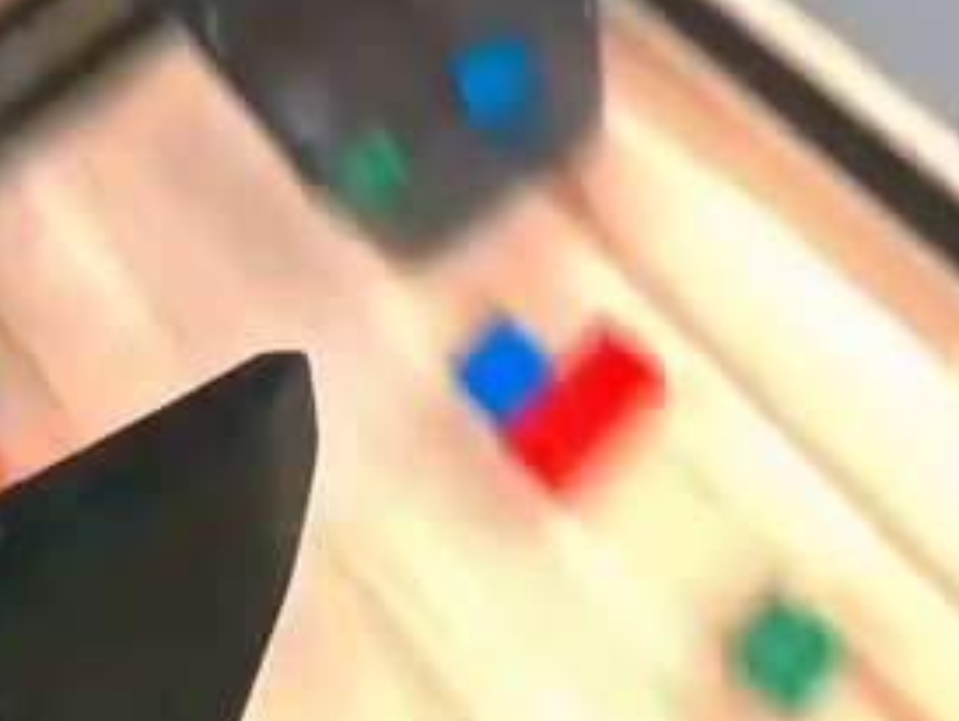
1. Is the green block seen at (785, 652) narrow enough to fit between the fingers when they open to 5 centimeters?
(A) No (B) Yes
B
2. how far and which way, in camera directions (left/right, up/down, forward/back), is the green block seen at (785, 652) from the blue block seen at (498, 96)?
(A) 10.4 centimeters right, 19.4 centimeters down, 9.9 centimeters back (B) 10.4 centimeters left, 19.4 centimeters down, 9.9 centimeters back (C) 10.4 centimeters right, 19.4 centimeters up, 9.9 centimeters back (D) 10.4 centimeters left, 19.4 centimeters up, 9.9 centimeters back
A
